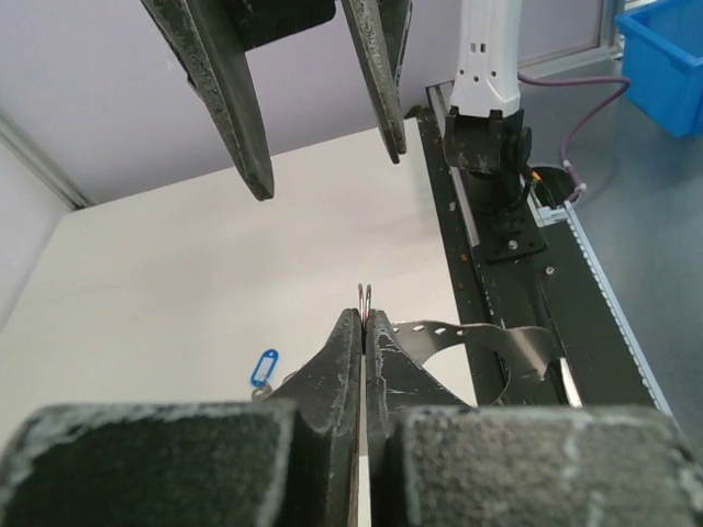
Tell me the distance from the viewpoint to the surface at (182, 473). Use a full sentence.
The depth of the surface at (182, 473) is 3.1cm.
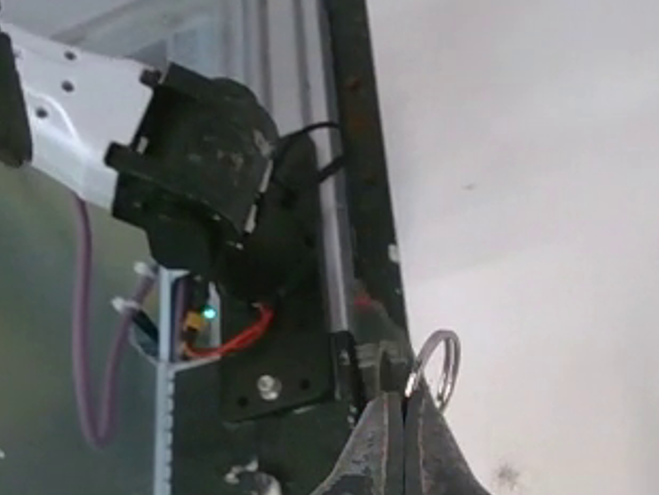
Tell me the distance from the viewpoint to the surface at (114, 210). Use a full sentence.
The depth of the surface at (114, 210) is 48.6cm.
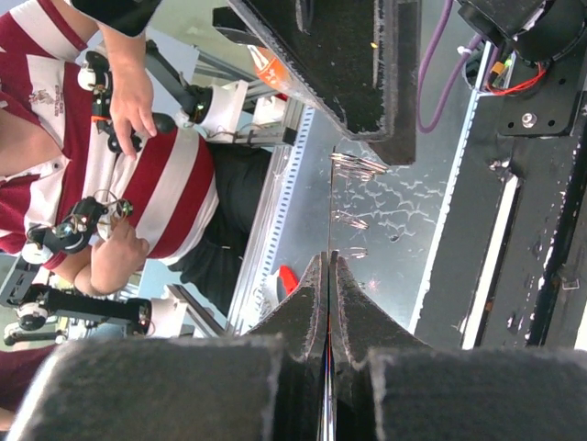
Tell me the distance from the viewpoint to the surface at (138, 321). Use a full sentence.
The depth of the surface at (138, 321) is 101.0cm.
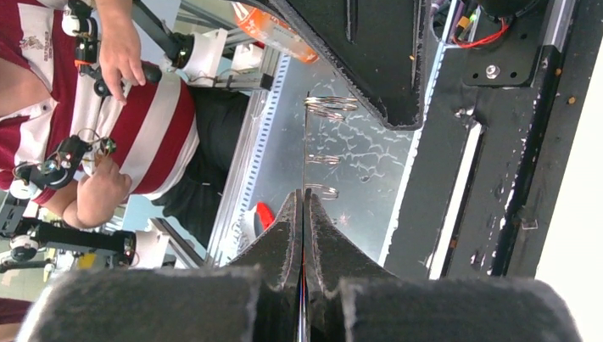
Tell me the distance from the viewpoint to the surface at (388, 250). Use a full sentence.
The depth of the surface at (388, 250) is 43.9cm.
